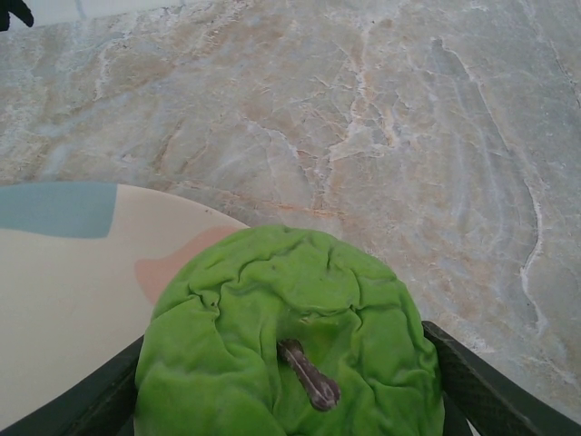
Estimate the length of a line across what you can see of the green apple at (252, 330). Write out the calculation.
True span ≈ 5.9 cm
Edges: (146, 330), (422, 330)
Apparent span = 422 - 146 = 276 px
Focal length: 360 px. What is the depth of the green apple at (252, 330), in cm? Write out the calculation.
Depth = focal length * true span / apparent span = 360 * 5.9 / 276 = 7.7 cm
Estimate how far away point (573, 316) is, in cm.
14.3
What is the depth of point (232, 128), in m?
0.17
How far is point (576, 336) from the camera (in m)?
0.14
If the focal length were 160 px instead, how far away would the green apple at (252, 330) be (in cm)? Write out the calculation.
Depth = focal length * true span / apparent span = 160 * 5.9 / 276 = 3.4 cm
